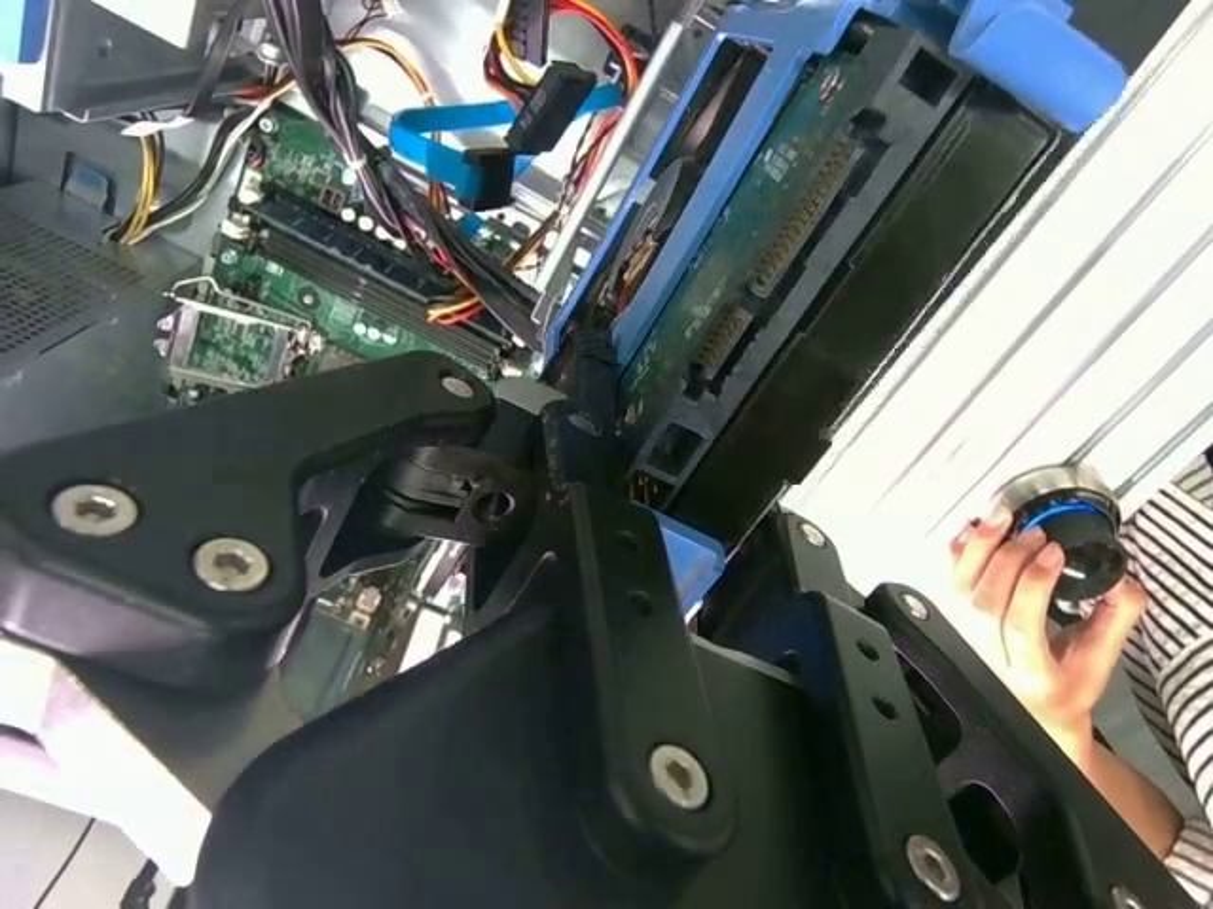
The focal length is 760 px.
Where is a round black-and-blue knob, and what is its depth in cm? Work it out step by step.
Pixel: (1064, 540)
Edge pixels: (1039, 466), (1101, 594)
Span in pixels = √((1101 - 1039)² + (594 - 466)²) = 142 px
Physical span ≈ 7.7 cm
Depth = focal length · physical span / span in pixels = 760 · 7.7 / 142 = 41.2 cm
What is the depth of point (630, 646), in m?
0.073
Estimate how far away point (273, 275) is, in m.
0.384
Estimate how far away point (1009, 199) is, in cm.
8.8
